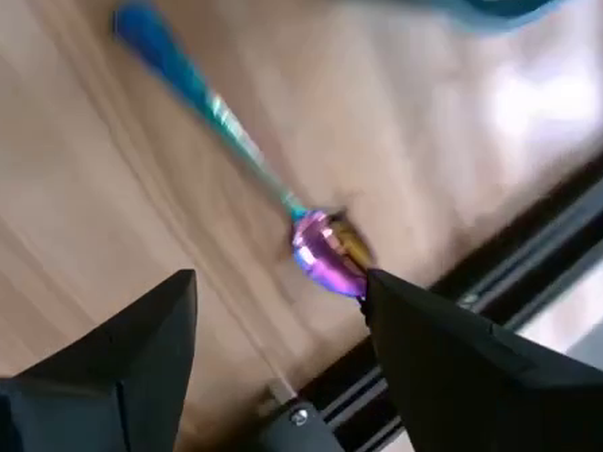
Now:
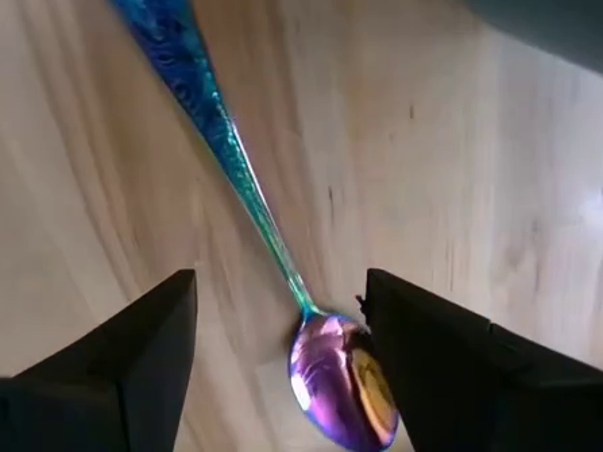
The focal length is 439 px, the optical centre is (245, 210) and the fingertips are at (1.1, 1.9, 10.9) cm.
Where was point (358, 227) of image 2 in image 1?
[312, 147]
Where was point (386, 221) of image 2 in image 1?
[328, 137]
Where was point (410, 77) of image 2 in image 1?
[310, 44]
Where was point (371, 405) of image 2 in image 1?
[355, 251]
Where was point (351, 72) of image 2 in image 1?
[277, 49]
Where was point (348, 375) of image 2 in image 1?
[337, 241]
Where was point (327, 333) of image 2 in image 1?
[314, 220]
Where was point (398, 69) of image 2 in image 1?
[302, 41]
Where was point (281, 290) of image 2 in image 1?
[277, 206]
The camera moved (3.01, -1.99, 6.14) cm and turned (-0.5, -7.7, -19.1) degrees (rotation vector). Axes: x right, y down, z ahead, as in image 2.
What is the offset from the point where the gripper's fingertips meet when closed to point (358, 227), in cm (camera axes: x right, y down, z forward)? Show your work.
Same point in image 1: (312, 147)
Lens distortion: small
Corrected for the turn = (312, 147) rotated by (0.5, 7.7, 19.1) degrees = (391, 177)
Parallax in y = 177 − 227 = -50 px
Pixels from centre = 177 − 210 = -33 px
Depth = (focal length × move down − pixels from centre × move ahead) / parallax = (439 × (-1.99) − (-33) × 6.14) / (-50) = (-873.61 − (-202.62)) / (-50) = -670.99 / (-50) = 13.4 cm
Right of the camera = (x − centre x) × depth / focal length = (358 − 245) × 13.4 / 439 = 3.4 cm
Down from the camera = (y − centre y) × depth / focal length = (227 − 210) × 13.4 / 439 = 0.5 cm
From the fingertips = (right, down, depth) − fingertips = (3.4, 0.5, 13.4) − (1.1, 1.9, 10.9) = (2.3, -1.4, 2.5) cm
Between the fingers? no
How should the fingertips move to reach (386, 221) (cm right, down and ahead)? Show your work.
Same point in image 1: (328, 137)
Lens distortion: small
Corrected for the turn = (328, 137) rotated by (0.5, 7.7, 19.1) degrees = (411, 173)
Parallax in y = 173 − 221 = -48 px
Pixels from centre = 173 − 210 = -37 px
Depth = (focal length × move down − pixels from centre × move ahead) / parallax = (439 × (-1.99) − (-37) × 6.14) / (-48) = (-873.61 − (-227.18)) / (-48) = -646.43 / (-48) = 13.5 cm
Right of the camera = (x − centre x) × depth / focal length = (386 − 245) × 13.5 / 439 = 4.3 cm
Down from the camera = (y − centre y) × depth / focal length = (221 − 210) × 13.5 / 439 = 0.3 cm
From the fingertips = (right, down, depth) − fingertips = (4.3, 0.3, 13.5) − (1.1, 1.9, 10.9) = (3.2, -1.6, 2.6) cm
Between the fingers? no
